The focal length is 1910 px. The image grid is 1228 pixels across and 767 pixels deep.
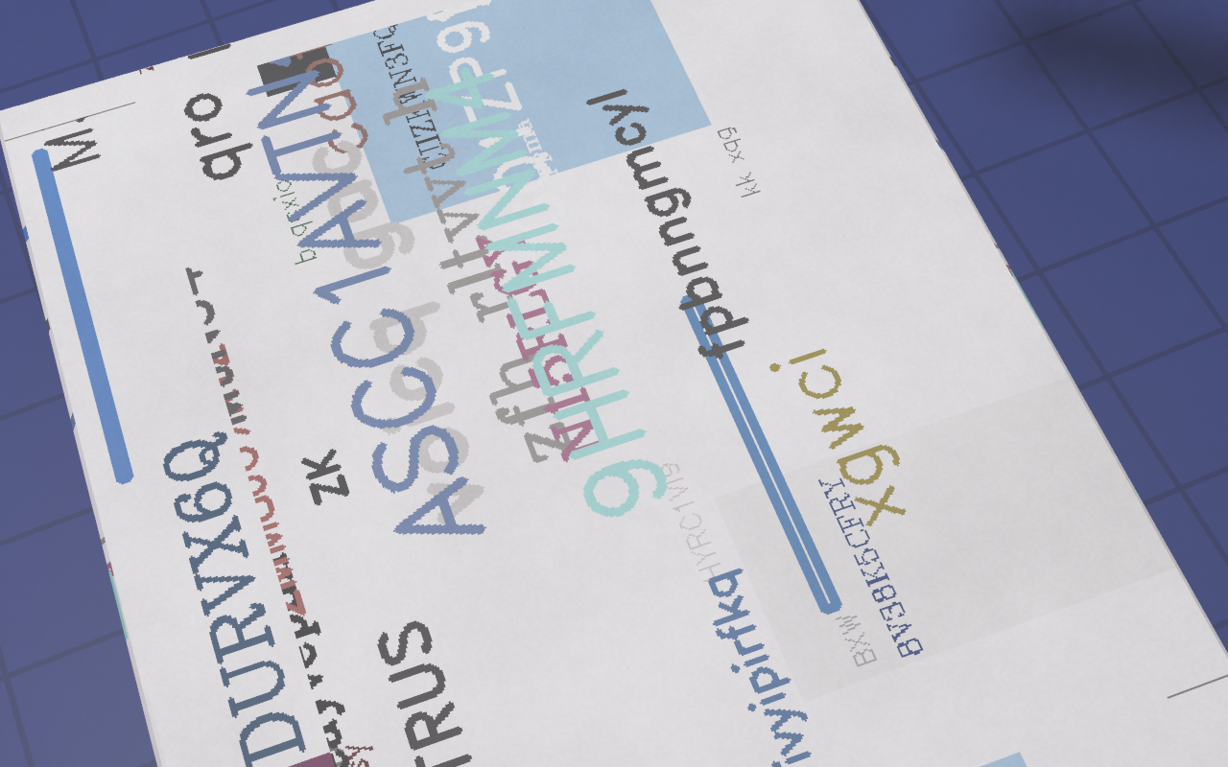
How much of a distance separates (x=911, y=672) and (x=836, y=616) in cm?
1.5

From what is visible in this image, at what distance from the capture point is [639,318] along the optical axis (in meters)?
0.329

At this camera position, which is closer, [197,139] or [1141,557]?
[1141,557]

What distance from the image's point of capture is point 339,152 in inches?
13.74

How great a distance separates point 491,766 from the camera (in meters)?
0.290

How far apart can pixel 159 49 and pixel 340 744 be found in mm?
188

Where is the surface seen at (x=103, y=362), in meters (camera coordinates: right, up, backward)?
(-0.088, 0.004, -0.328)

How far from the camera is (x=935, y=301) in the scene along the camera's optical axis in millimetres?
329

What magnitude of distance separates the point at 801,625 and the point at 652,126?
10.1 centimetres

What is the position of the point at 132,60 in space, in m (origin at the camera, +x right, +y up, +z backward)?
(-0.105, 0.070, -0.416)

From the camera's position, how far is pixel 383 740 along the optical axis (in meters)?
0.293

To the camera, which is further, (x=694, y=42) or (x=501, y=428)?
(x=694, y=42)

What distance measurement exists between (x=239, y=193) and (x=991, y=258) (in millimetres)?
135

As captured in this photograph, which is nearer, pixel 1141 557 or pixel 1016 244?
pixel 1141 557

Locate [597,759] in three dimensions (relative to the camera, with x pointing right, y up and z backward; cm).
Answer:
(-0.3, -5.7, -29.0)

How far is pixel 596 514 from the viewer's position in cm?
31.1

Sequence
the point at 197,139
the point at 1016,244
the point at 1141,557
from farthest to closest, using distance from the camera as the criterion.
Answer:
the point at 1016,244
the point at 197,139
the point at 1141,557

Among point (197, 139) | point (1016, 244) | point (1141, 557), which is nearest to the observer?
point (1141, 557)

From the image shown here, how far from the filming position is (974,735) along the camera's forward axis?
290mm

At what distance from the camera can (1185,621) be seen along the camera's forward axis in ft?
0.979

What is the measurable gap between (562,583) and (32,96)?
18.5 cm

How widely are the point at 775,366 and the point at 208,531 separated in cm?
9.8

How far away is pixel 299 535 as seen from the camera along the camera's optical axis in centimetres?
31.1
